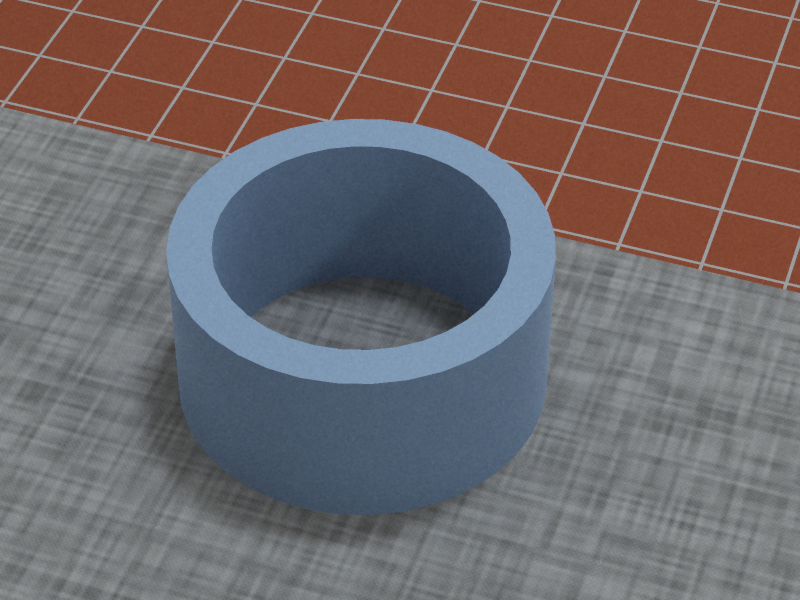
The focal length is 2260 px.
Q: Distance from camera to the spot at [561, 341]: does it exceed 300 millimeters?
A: yes
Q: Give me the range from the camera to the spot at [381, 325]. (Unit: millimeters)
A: 622 millimeters
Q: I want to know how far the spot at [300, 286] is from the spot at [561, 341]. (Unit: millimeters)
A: 75 millimeters
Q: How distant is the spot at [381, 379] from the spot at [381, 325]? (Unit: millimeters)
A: 82 millimeters
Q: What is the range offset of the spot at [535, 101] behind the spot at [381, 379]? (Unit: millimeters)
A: 1106 millimeters
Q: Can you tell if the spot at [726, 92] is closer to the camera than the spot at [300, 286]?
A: no
